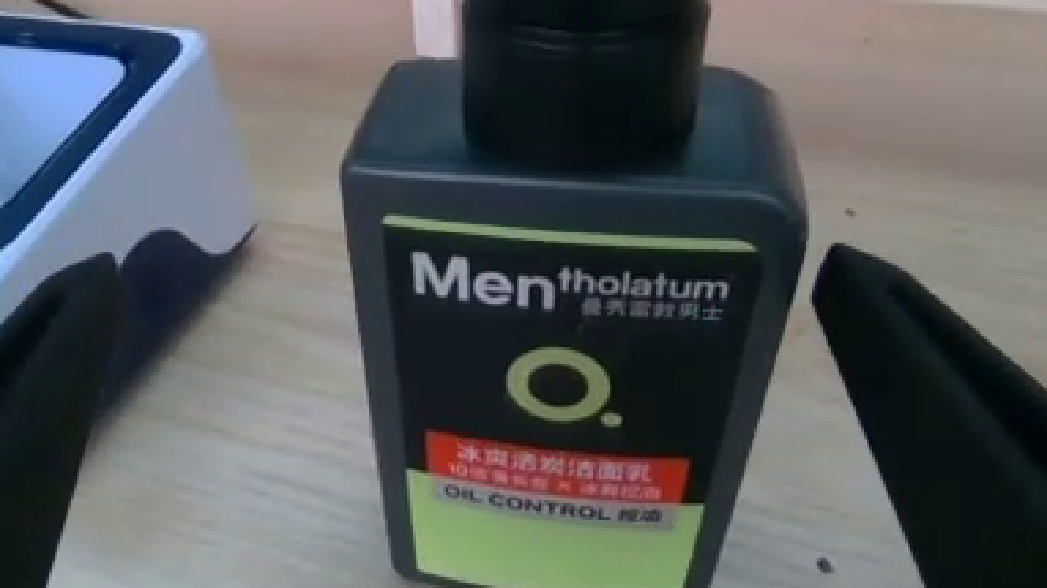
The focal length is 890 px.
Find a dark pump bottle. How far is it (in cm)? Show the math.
Pixel: (572, 184)
Edges: (348, 152), (805, 241)
Size in pixels = sqrt((805 - 348)^2 + (241 - 152)^2) = 466 px
True size ≈ 6.1 cm
Distance from the camera = focal length * true size / size in pixels = 890 * 6.1 / 466 = 11.7 cm
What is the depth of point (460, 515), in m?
0.161
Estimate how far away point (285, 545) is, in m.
0.196
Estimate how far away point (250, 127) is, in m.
0.333
